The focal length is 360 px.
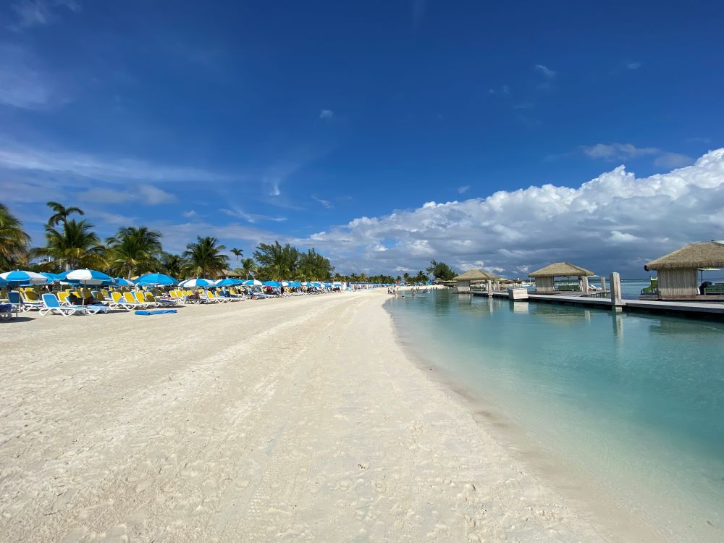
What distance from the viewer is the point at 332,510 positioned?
239cm

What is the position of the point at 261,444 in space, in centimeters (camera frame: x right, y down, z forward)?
(-94, 160, 331)

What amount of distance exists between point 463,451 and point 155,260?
41.0 metres

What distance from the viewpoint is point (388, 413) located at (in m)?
4.28

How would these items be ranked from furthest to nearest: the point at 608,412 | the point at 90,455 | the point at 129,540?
the point at 608,412, the point at 90,455, the point at 129,540

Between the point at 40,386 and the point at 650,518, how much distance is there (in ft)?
21.7

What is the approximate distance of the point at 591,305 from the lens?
22078 mm

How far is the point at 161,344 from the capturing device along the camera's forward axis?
7836 millimetres

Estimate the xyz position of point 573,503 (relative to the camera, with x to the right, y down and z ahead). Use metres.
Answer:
(1.57, 1.73, 2.65)

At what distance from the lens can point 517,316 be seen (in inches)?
781

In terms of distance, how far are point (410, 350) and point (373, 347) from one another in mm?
1080

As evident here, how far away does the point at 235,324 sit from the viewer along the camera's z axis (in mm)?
11891

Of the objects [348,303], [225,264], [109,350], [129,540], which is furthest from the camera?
[225,264]

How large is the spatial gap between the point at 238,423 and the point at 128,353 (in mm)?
4345

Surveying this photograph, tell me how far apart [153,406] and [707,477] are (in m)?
5.63

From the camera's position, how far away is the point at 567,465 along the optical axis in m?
3.34

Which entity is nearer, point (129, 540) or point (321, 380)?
point (129, 540)

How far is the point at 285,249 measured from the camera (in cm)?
6450

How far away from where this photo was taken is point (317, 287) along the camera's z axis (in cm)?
6206

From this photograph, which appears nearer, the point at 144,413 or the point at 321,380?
the point at 144,413

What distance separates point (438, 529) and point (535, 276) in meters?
32.8

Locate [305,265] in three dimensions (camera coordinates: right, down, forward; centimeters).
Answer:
(-1147, -126, 7281)

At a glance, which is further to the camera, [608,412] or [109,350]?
[109,350]
